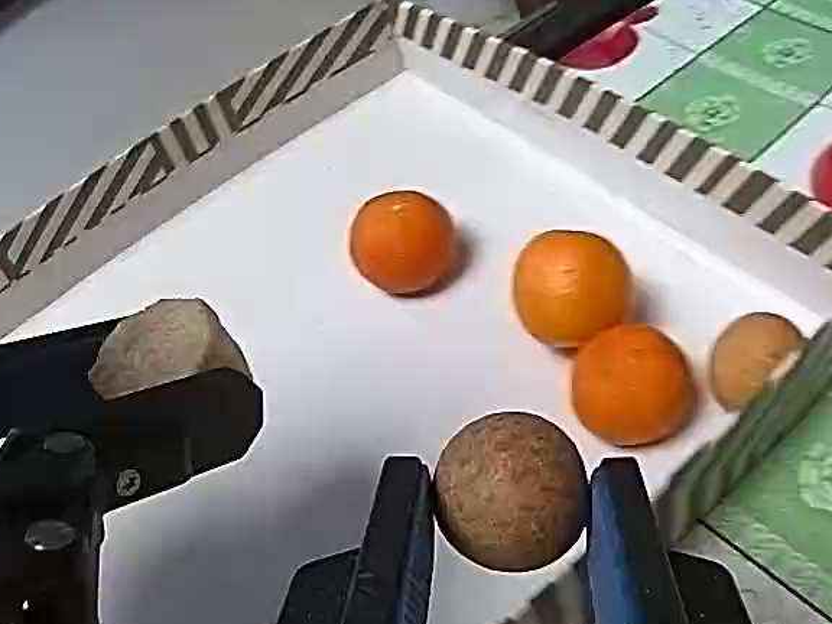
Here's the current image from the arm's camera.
1. How far would I have to move to get from the small brown round fruit near (513, 490) to the orange near (569, 282) in a straight line? Measure in centimetres.
12.1
2. Jaw opening for the small brown round fruit near (513, 490)? Measure in centimetres.
2.0
3. The orange near (569, 282) width? Measure in centimetres.
3.1
